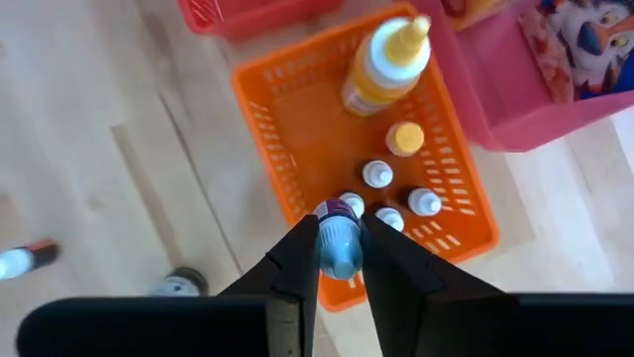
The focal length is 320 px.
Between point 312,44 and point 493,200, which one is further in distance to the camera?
point 493,200

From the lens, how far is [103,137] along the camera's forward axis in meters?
0.237

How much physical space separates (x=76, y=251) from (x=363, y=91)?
239mm

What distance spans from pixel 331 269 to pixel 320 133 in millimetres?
154

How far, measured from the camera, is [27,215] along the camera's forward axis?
23.8 centimetres

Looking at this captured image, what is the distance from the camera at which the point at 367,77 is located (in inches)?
6.11

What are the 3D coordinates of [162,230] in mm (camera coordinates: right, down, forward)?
(-114, 40, 241)

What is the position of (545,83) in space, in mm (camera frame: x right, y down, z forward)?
(173, -70, 238)

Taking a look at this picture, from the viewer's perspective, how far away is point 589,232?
0.814 feet

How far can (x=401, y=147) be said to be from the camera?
6.92 inches

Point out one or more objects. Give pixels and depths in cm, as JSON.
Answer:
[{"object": "small pale-blue bottle", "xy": [339, 243], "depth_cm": 9.8}, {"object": "yellow squeeze bottle", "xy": [384, 61], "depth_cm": 14.1}]

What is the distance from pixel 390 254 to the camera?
0.253 ft

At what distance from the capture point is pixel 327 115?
237mm

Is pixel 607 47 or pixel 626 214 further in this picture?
pixel 626 214

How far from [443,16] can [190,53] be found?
0.173 m

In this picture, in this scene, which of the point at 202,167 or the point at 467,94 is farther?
the point at 202,167

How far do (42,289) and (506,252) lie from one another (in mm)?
357

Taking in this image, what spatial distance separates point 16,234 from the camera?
23.8cm
